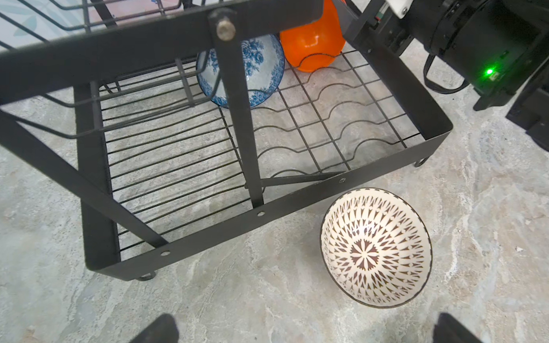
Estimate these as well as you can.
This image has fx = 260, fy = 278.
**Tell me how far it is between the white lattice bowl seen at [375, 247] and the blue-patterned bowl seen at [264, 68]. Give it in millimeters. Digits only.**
280

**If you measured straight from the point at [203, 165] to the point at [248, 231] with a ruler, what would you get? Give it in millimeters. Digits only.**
115

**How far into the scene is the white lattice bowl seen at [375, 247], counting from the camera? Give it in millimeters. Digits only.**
298

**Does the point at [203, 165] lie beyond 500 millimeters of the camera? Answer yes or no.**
No

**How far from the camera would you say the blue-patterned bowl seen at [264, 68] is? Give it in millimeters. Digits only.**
399

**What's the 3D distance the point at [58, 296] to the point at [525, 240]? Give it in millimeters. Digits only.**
550

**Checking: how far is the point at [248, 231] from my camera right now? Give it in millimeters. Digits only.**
307

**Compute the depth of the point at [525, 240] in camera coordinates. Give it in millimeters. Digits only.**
303

